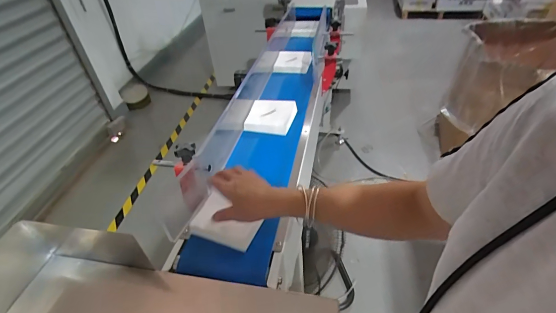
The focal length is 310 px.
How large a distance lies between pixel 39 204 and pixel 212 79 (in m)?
1.579

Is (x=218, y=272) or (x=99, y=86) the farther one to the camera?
(x=99, y=86)

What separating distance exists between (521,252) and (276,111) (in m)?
0.686

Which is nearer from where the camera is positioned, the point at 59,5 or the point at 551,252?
the point at 551,252

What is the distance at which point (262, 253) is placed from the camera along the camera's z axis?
1.749 feet

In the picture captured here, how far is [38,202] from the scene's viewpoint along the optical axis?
1928 millimetres

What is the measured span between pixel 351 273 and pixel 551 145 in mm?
1232

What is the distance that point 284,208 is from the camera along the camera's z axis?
0.468 metres

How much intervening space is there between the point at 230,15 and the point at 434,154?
63.88 inches

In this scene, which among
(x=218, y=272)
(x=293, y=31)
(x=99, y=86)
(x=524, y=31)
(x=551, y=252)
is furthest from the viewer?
(x=99, y=86)

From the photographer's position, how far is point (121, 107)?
7.957 feet

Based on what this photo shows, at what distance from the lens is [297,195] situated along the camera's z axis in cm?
46.9

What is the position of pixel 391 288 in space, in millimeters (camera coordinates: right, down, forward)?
(471, 547, 1288)

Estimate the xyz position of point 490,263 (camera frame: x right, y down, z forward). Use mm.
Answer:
(143, 72, 210)

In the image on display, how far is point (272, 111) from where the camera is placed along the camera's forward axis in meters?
0.840

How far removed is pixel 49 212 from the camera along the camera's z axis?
2.044 metres

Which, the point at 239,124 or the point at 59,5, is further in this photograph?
the point at 59,5

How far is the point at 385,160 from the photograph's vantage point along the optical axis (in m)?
1.986

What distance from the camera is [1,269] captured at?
0.495 m

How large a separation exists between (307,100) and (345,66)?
124.1cm

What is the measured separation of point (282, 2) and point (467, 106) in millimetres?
1180

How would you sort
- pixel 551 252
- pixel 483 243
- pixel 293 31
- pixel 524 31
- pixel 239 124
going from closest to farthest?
pixel 551 252
pixel 483 243
pixel 239 124
pixel 293 31
pixel 524 31

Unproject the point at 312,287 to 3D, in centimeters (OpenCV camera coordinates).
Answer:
(14.0, 53.2, 126.3)
